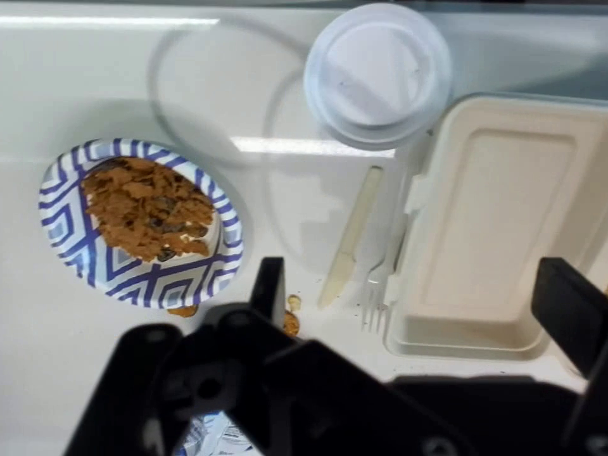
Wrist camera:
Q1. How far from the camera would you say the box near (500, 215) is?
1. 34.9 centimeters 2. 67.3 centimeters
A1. 1

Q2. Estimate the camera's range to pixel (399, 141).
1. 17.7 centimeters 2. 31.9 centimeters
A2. 2

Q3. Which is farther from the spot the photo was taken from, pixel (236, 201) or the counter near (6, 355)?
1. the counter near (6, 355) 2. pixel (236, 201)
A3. 1

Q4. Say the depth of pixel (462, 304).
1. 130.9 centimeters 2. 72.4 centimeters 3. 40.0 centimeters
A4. 3

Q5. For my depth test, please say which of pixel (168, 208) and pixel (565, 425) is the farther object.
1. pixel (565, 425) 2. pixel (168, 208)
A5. 2

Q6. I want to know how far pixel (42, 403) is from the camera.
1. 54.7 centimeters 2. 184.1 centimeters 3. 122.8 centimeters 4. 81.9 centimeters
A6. 1

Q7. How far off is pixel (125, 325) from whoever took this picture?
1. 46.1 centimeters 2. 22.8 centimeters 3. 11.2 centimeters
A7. 1

